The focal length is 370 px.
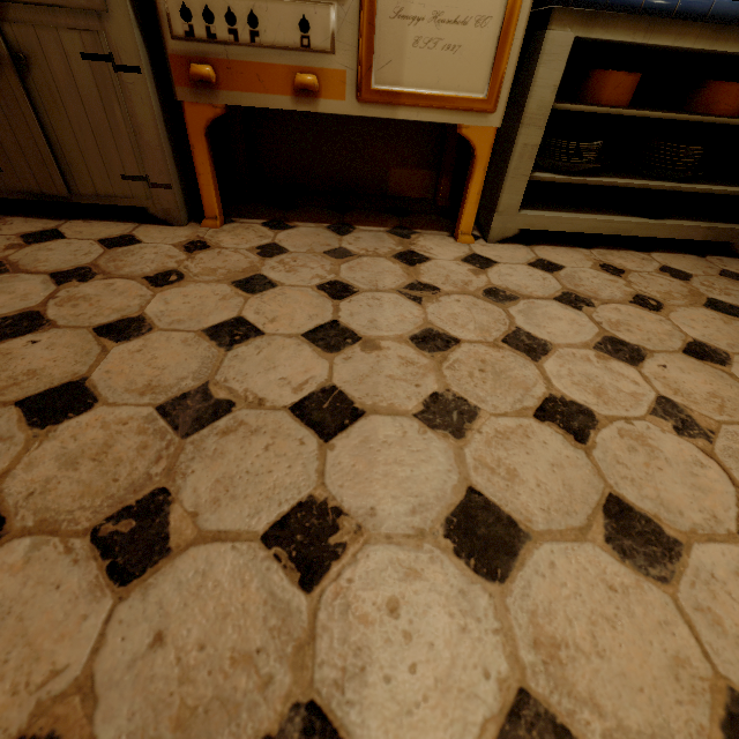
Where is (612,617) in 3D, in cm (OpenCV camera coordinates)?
(36, 37, 55)

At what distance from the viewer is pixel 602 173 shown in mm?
1635

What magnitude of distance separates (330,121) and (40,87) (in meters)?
1.15

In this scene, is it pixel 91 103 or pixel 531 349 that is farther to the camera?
pixel 91 103

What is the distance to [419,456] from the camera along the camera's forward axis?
75cm

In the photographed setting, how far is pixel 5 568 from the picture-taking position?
21.4 inches

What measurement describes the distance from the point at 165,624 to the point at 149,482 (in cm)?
24

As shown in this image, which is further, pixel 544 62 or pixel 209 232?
pixel 209 232

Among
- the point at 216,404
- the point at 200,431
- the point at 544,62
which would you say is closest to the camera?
the point at 200,431

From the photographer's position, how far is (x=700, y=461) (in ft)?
2.59

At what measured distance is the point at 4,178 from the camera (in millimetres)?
1402

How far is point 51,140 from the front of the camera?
133 centimetres

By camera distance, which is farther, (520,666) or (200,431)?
(200,431)

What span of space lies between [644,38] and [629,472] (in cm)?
143

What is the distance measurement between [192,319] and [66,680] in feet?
2.65

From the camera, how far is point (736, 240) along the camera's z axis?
1684mm

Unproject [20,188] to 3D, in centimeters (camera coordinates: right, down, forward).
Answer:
(-135, -70, 142)

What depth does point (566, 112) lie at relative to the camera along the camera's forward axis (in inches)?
70.5

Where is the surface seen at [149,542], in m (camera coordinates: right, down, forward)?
(-0.35, 0.27, 0.58)

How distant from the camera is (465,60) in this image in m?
1.23

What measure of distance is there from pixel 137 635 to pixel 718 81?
2.40m

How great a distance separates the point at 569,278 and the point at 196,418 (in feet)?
4.57

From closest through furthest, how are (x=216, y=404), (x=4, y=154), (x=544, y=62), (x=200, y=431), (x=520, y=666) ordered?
(x=520, y=666)
(x=200, y=431)
(x=216, y=404)
(x=544, y=62)
(x=4, y=154)
